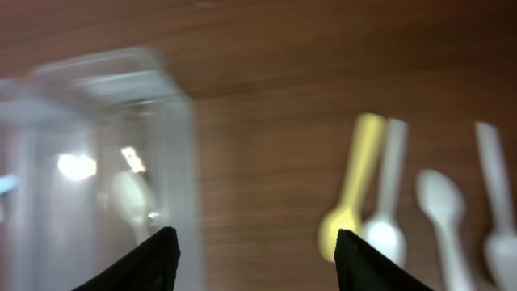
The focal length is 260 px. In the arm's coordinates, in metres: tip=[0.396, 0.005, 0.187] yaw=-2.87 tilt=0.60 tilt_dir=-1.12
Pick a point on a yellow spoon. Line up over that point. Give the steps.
Yellow spoon: at (342, 218)
Spot straight below the gripper: (278, 205)
Gap right in the image ≈ 0.066 m
Gap up in the image ≈ -0.011 m
Image right, in the arm's axes = (cos(yaw), sin(yaw)) = (cos(-2.87), sin(-2.87)) = (-0.963, -0.268)
Image up, in the arm's axes = (-sin(yaw), cos(yaw)) = (0.268, -0.963)
Move = gap right × image right + gap up × image up = 0.066 × (-0.963, -0.268) + (-0.011) × (0.268, -0.963) = (-0.067, -0.007) m
Target = tip + move = (0.396, 0.005) + (-0.067, -0.007) = (0.329, -0.002) m
Distance to move = √((-0.067)² + (-0.007)²) = 0.067 m
Lined up already (within 0.02 m)? 0.067 ≥ 0.02, so no
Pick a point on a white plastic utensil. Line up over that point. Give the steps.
White plastic utensil: at (133, 198)
Spot straight below the gripper: (278, 205)
Gap right in the image ≈ -0.172 m
Gap up in the image ≈ 0.005 m
Image right, in the arm's axes = (cos(yaw), sin(yaw)) = (cos(-2.87), sin(-2.87)) = (-0.963, -0.268)
Image up, in the arm's axes = (-sin(yaw), cos(yaw)) = (0.268, -0.963)
Move = gap right × image right + gap up × image up = -0.172 × (-0.963, -0.268) + 0.005 × (0.268, -0.963) = (0.167, 0.041) m
Target = tip + move = (0.396, 0.005) + (0.167, 0.041) = (0.563, 0.046) m
Distance to move = √(0.167² + 0.041²) = 0.172 m
Lined up already (within 0.02 m)? 0.172 ≥ 0.02, so no
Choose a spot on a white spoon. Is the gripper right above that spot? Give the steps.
White spoon: at (439, 195)
Spot straight below the gripper: (278, 205)
Gap right in the image ≈ 0.164 m
Gap up in the image ≈ 0.014 m
Image right, in the arm's axes = (cos(yaw), sin(yaw)) = (cos(-2.87), sin(-2.87)) = (-0.963, -0.268)
Image up, in the arm's axes = (-sin(yaw), cos(yaw)) = (0.268, -0.963)
Move = gap right × image right + gap up × image up = 0.164 × (-0.963, -0.268) + 0.014 × (0.268, -0.963) = (-0.154, -0.057) m
Target = tip + move = (0.396, 0.005) + (-0.154, -0.057) = (0.242, -0.052) m
Distance to move = √((-0.154)² + (-0.057)²) = 0.164 m
Lined up (within 0.02 m)? 0.164 ≥ 0.02, so no
